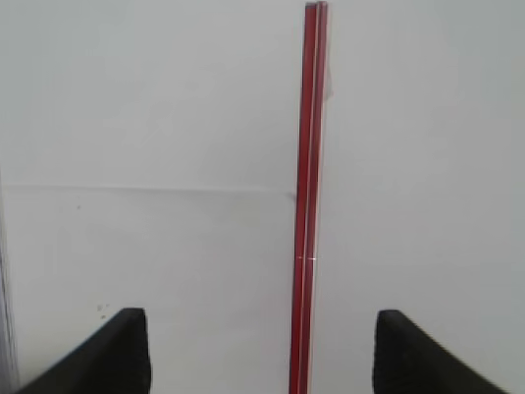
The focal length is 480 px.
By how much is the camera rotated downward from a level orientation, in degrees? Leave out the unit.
78
